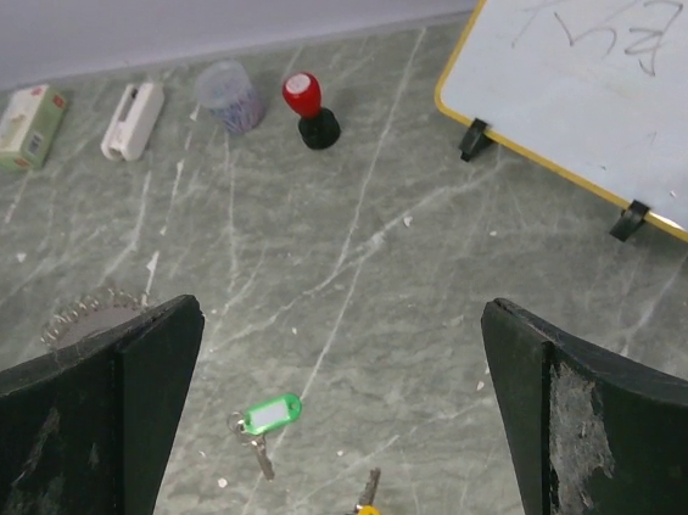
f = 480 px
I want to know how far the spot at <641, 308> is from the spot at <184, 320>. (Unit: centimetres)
approx. 34.4 cm
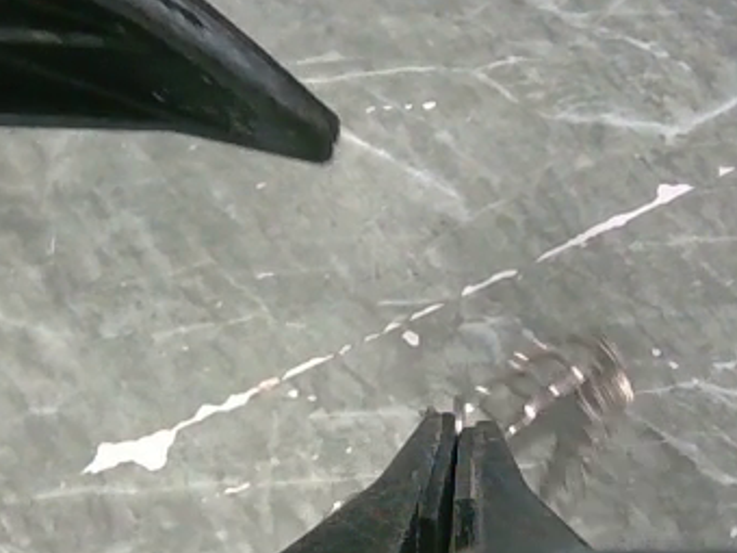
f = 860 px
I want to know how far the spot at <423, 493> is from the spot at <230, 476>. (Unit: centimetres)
approx. 28.8 cm
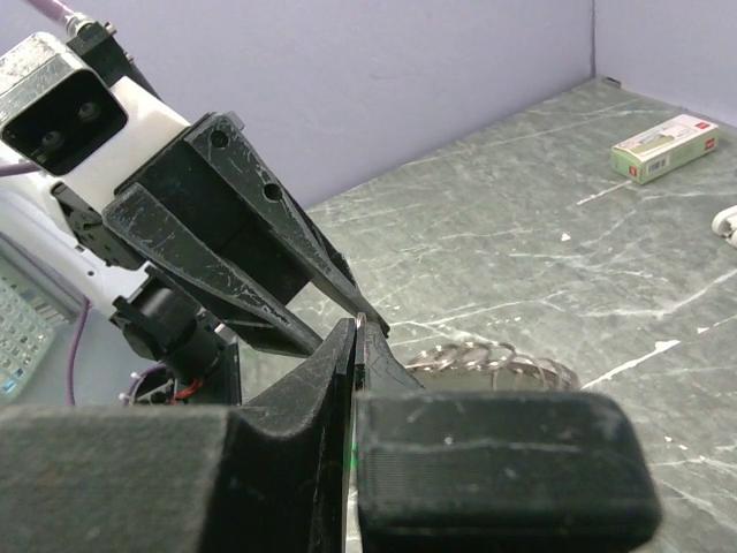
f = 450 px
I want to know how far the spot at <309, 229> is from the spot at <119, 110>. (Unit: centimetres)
approx. 9.1 cm
